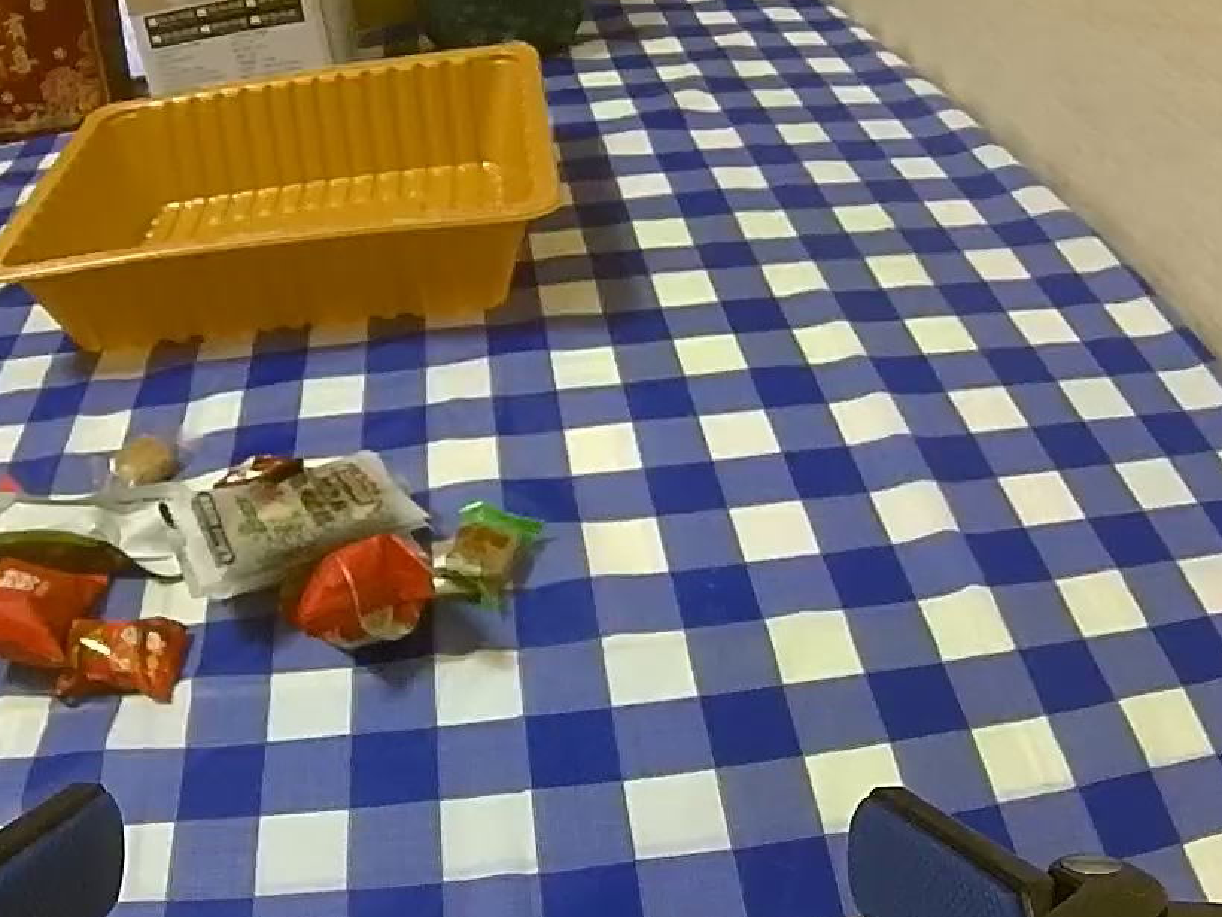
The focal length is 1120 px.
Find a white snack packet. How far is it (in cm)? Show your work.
Position in the image: (236, 536)
Opposite edges: (172, 546), (416, 504)
Apparent size = √((416 − 172)² + (546 − 504)²) = 248 px
True size ≈ 8.8 cm
Distance = focal length × true size / apparent size = 1120 × 8.8 / 248 = 39.7 cm
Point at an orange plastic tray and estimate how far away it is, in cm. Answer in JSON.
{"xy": [377, 185], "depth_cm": 63.4}
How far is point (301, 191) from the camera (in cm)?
64.0
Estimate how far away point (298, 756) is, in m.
0.344
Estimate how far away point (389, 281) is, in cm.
50.5
